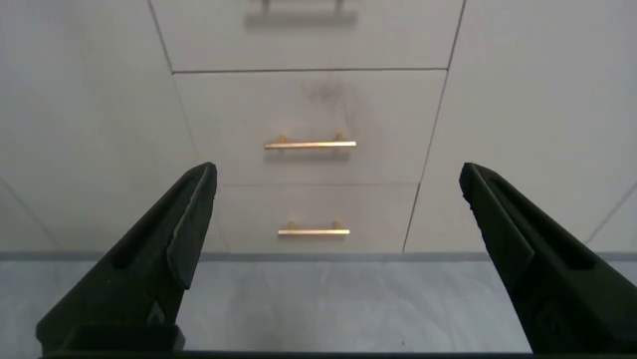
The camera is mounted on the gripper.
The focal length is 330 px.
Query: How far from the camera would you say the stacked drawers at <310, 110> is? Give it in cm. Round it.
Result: about 50 cm
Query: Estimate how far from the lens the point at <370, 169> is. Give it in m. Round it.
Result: about 0.58 m
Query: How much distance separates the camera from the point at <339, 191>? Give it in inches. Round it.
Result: about 24 in
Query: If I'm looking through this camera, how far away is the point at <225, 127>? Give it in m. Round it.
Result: about 0.52 m
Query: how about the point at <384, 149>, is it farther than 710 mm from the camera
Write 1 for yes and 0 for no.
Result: 0
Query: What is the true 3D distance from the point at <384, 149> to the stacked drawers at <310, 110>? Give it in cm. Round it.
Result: about 14 cm
